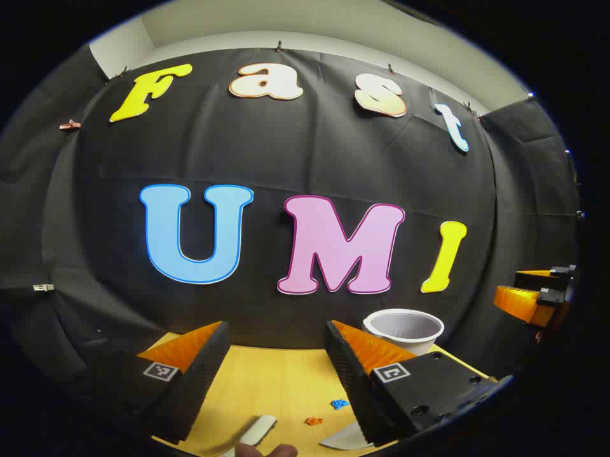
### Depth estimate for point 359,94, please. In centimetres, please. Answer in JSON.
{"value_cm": 49.1}

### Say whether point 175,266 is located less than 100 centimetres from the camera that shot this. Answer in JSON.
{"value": true}

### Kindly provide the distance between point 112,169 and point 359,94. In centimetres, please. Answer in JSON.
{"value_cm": 79.0}

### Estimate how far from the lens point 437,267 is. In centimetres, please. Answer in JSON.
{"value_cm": 56.0}

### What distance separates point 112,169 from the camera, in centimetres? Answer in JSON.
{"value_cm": 36.1}

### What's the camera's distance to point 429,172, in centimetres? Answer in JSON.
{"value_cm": 52.4}

